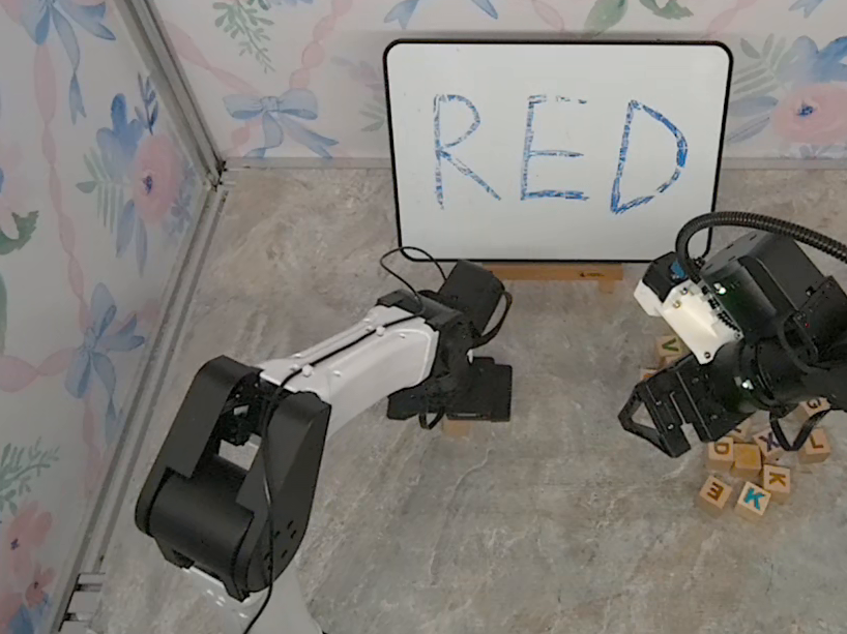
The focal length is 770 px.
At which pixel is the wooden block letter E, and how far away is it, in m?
(716, 492), 0.875 m
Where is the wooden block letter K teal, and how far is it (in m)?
(751, 502), 0.869 m
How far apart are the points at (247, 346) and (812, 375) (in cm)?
76.9
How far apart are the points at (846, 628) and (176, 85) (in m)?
1.103
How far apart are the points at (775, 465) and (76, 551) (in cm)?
82.8
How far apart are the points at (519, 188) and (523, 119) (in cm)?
9.3
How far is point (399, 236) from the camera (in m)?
1.031
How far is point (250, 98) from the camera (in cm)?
117.4
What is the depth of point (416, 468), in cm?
92.4
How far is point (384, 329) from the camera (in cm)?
62.9
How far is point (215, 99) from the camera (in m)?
1.175
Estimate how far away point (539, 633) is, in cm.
81.1
